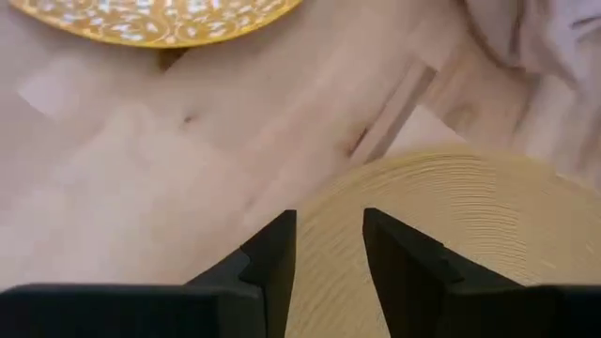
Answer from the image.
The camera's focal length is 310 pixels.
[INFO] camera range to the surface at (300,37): 19.5 centimeters
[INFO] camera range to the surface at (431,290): 6.2 centimeters
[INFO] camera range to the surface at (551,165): 21.4 centimeters
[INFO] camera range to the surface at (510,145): 21.0 centimeters
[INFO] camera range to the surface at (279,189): 17.1 centimeters
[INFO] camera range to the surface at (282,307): 7.7 centimeters
